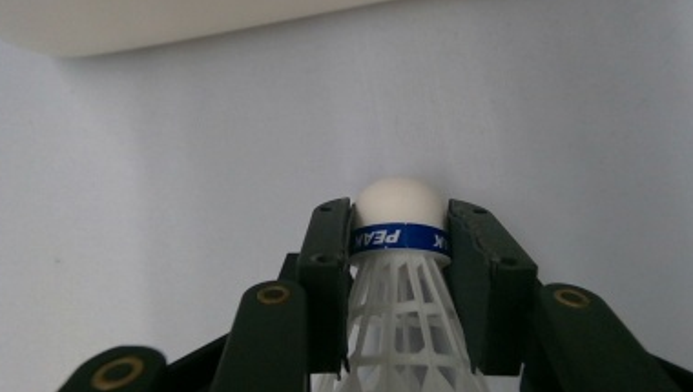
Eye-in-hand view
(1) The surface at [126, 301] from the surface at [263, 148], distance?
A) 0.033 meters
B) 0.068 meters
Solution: B
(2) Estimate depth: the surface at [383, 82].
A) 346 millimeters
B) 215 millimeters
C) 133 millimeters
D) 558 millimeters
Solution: C
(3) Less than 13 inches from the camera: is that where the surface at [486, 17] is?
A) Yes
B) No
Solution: A
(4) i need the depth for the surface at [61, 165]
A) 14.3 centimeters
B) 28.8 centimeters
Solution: A
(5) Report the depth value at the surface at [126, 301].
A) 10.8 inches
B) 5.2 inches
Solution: B
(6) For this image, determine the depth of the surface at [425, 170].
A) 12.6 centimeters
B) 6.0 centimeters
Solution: A
